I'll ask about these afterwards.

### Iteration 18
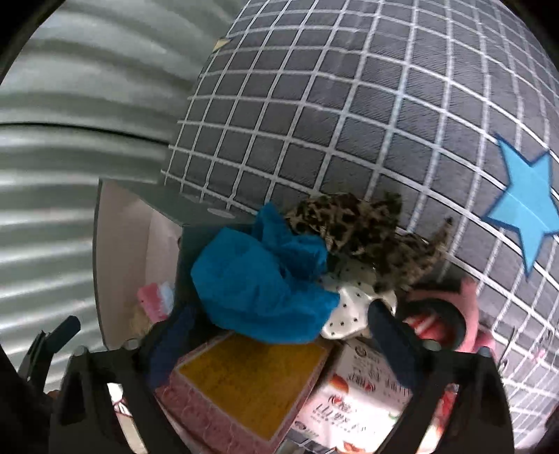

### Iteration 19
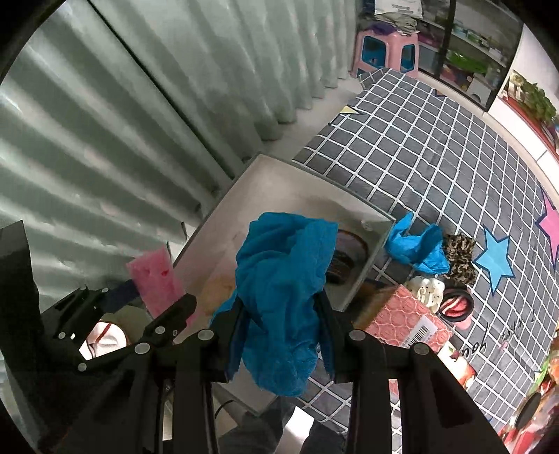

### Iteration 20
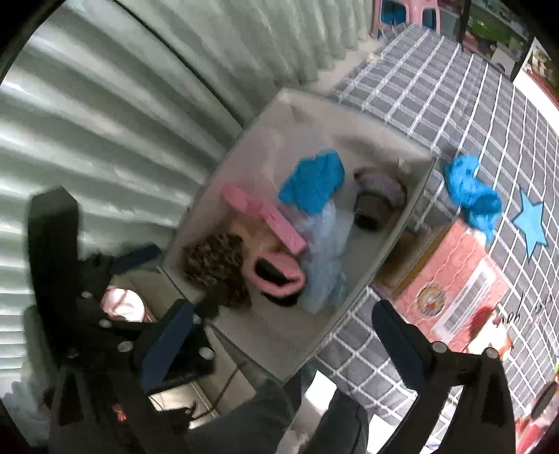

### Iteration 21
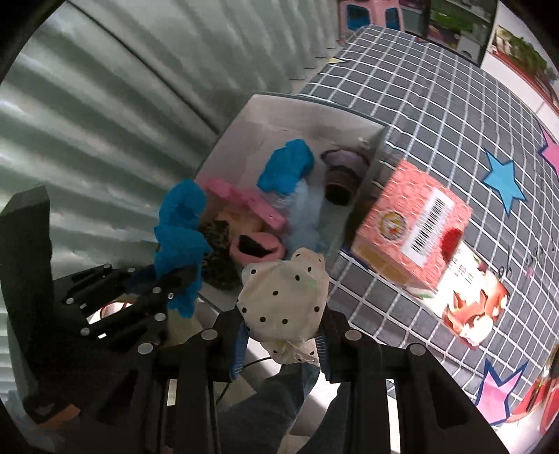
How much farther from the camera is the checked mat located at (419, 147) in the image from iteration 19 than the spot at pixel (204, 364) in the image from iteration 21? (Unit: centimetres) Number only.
27.5
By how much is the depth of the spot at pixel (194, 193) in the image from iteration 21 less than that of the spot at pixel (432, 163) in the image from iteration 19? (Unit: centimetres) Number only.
12.9
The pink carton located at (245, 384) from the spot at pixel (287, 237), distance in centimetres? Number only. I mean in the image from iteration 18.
9.3
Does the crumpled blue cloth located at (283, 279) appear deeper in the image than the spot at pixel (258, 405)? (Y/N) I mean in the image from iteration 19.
N
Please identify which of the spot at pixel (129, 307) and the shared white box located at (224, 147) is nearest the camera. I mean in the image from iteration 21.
spot at pixel (129, 307)
